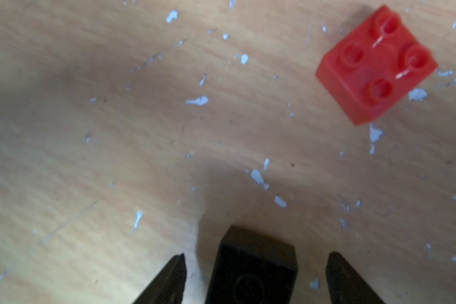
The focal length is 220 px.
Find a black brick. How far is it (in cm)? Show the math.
Pixel: (250, 285)
Endpoints: (212, 274), (291, 295)
Size in the image = sqrt((291 - 212)^2 + (295 - 274)^2) = 82 px
True size: about 3.2 cm
Depth = focal length * true size / size in the image = 220 * 3.2 / 82 = 8.6 cm
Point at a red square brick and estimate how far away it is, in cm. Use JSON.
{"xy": [375, 64], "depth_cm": 8.6}
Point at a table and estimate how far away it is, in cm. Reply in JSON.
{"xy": [72, 119], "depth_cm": 12.0}
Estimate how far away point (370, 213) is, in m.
0.10
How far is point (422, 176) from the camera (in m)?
0.10
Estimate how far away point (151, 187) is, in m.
0.11
